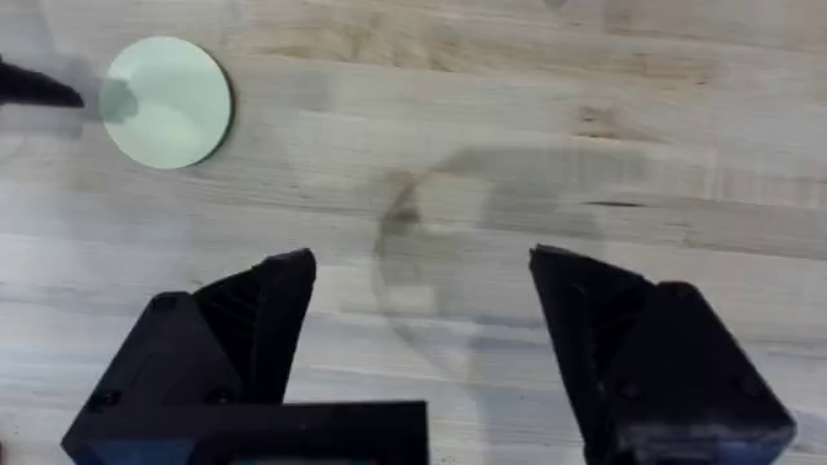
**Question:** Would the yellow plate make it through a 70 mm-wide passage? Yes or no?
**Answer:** no

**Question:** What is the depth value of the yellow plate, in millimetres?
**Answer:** 422

